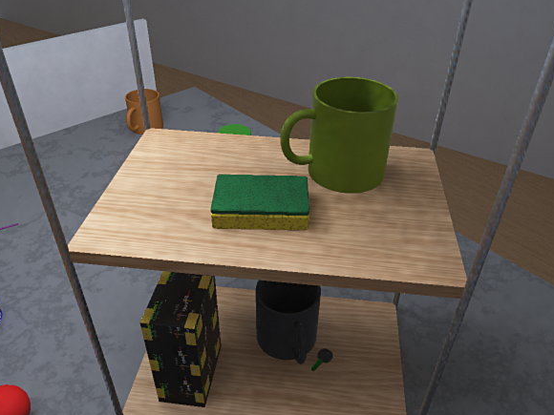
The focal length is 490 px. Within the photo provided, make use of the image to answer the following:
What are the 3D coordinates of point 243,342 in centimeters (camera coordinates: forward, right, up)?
(73.6, -5.1, -20.2)

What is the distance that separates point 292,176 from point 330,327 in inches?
13.06

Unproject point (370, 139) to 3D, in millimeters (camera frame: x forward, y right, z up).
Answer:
(501, 96, 70)

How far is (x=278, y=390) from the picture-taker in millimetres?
673

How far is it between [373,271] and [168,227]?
0.673 feet

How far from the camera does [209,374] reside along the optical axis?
662 mm

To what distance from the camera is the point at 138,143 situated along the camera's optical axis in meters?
0.618

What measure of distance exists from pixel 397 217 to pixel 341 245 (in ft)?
0.256

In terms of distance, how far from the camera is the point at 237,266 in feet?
1.470

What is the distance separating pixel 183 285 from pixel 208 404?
177 millimetres

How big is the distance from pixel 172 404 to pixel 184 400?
0.072 ft

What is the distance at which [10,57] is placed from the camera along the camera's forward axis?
135.1 cm

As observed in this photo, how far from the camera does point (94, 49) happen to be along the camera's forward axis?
149.7 cm

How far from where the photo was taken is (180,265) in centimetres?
45.6

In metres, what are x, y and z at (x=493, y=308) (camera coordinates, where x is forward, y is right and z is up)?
(0.812, 0.361, -0.169)

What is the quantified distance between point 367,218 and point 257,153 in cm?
17.3

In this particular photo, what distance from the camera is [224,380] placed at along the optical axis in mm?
685

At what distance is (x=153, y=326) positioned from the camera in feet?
1.833
